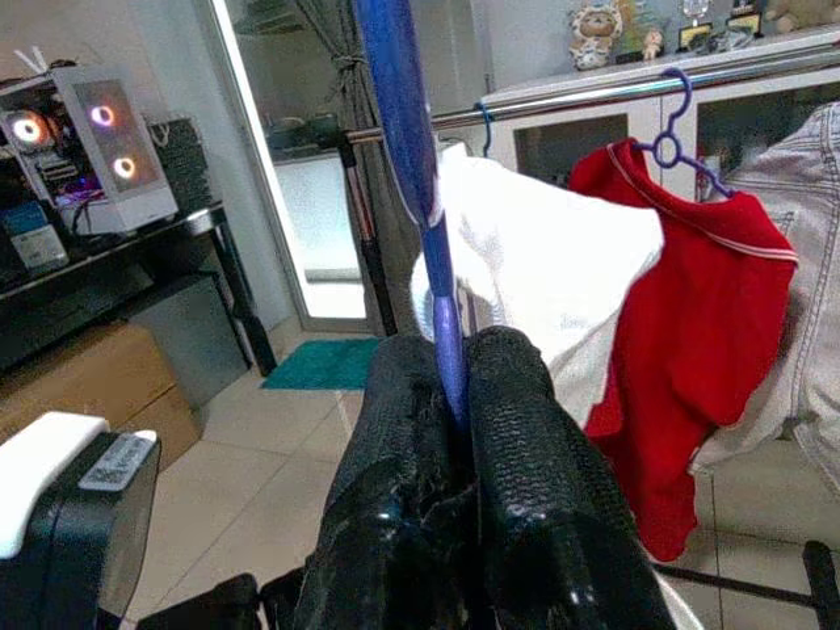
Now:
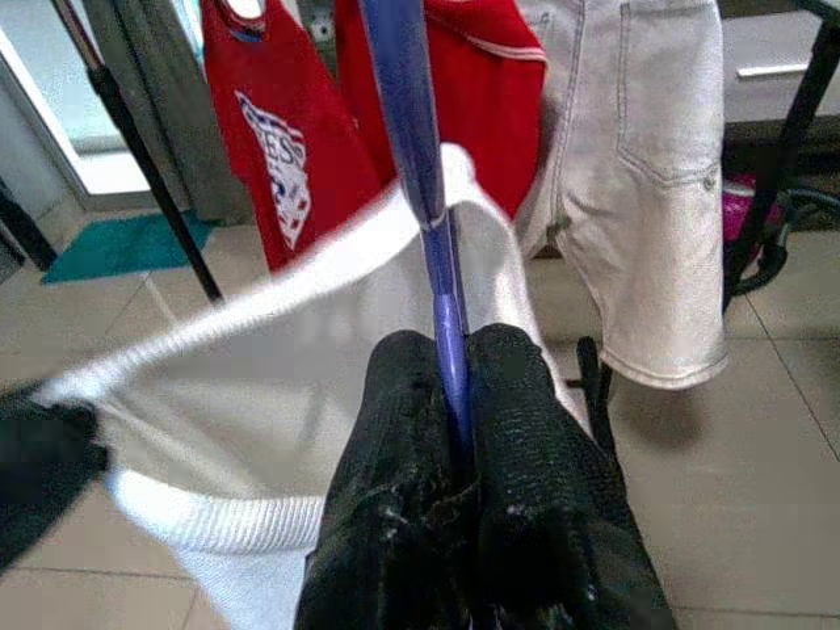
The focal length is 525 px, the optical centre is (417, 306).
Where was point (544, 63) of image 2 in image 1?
[795, 263]
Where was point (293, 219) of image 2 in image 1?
hidden
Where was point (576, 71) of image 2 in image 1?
[828, 268]
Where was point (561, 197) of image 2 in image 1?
[805, 391]
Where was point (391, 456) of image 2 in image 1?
on the gripper
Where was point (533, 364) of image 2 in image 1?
on the gripper
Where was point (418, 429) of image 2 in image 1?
on the gripper
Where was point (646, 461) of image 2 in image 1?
out of view
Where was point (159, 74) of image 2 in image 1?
[389, 227]
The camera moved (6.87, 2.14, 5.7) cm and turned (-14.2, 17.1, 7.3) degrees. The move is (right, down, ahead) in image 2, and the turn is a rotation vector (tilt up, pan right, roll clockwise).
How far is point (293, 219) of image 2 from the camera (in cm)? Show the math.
Same point in image 1: hidden, so can't triangulate
Estimated depth ≈ 72.0 cm
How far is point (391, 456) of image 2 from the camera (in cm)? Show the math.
Same point in image 1: it moves with the camera, so can't triangulate
Estimated depth ≈ 6.3 cm
